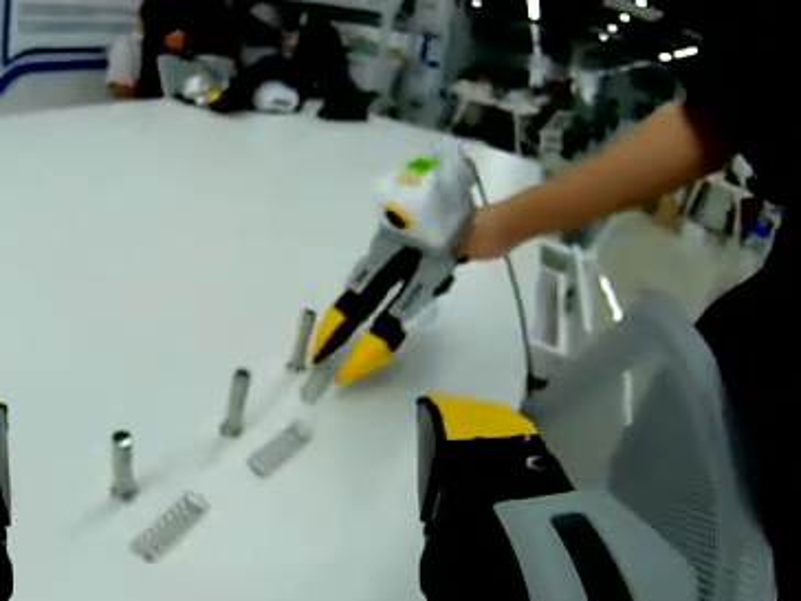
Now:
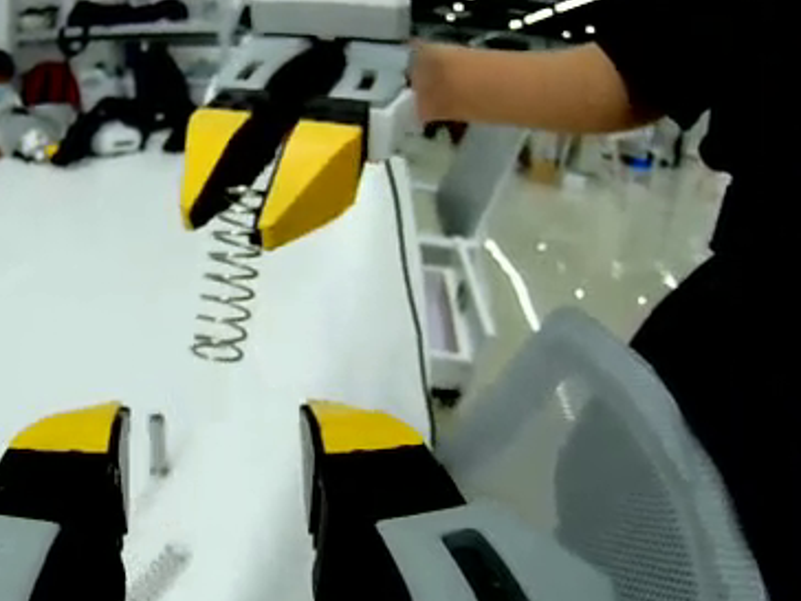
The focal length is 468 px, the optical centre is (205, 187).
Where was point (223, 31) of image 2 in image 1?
[386, 13]
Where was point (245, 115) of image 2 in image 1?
moved
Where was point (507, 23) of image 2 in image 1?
[657, 54]
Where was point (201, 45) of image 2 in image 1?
[363, 23]
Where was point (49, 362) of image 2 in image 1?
[206, 268]
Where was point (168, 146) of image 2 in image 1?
[323, 113]
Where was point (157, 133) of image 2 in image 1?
[313, 100]
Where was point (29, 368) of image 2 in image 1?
[188, 270]
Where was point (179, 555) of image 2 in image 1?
[297, 438]
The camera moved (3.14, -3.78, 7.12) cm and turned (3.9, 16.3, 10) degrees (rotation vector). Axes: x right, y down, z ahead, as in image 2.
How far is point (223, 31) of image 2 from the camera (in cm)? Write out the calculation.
Same point in image 1: (386, 13)
Lens distortion: too large to triangulate
Depth: about 223.5 cm
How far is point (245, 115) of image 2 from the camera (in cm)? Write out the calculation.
Same point in image 1: it moved, so can't triangulate
Depth: about 15.7 cm
